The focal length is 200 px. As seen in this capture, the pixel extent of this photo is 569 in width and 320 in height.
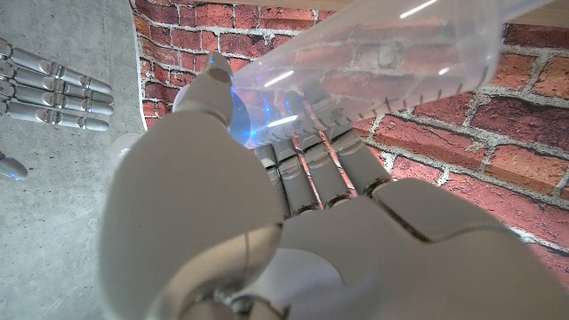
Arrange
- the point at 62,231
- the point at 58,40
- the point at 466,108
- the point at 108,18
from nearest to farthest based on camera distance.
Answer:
1. the point at 466,108
2. the point at 58,40
3. the point at 108,18
4. the point at 62,231

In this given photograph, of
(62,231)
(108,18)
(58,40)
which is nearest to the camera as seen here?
(58,40)

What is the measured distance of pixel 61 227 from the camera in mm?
767

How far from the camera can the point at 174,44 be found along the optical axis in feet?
2.652

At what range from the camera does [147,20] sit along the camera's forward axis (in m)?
0.780

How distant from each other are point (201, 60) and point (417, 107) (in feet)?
2.391

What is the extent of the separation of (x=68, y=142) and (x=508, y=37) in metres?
1.217

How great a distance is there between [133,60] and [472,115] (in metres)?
1.065

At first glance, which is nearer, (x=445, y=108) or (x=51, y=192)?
(x=445, y=108)

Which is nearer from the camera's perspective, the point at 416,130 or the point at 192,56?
the point at 416,130

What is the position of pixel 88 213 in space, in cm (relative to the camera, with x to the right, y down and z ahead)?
(-80.4, 18.7, 83.1)

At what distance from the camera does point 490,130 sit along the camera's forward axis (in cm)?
35.3

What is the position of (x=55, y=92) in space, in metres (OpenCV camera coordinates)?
(-0.297, -0.088, 0.262)

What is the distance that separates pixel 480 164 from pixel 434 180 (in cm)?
7.3

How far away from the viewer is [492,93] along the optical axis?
351mm

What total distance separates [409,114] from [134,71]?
0.969 m

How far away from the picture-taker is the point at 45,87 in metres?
0.255

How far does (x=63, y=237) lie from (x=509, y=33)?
1414 mm

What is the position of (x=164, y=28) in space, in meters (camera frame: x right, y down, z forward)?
(-0.476, -0.514, 0.811)

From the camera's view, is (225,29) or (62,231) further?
(62,231)

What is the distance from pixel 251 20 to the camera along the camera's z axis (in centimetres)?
62.6

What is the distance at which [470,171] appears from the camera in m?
0.366

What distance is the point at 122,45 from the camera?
74.0 centimetres
